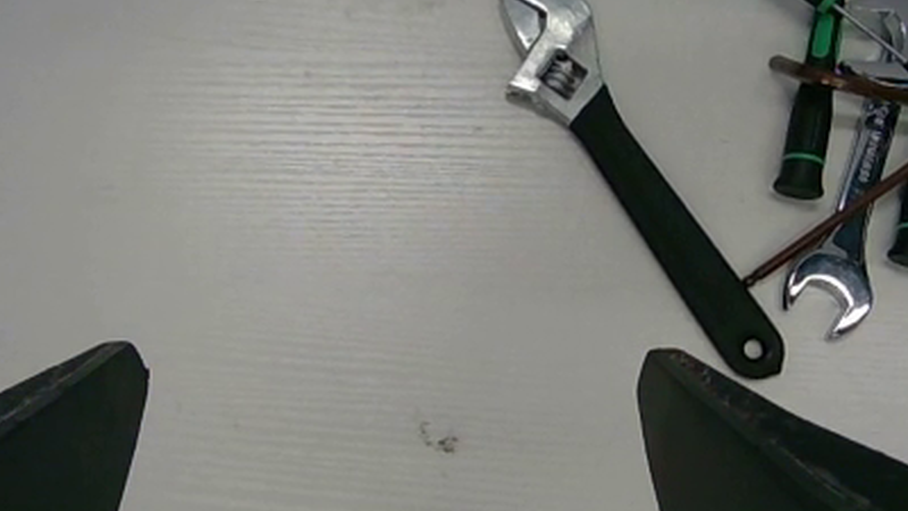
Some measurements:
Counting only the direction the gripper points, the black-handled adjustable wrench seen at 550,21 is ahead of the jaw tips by 22.9 centimeters.
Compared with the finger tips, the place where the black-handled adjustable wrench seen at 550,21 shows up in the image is higher.
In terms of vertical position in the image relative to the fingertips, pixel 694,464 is further down.
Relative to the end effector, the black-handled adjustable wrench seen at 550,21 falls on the right.
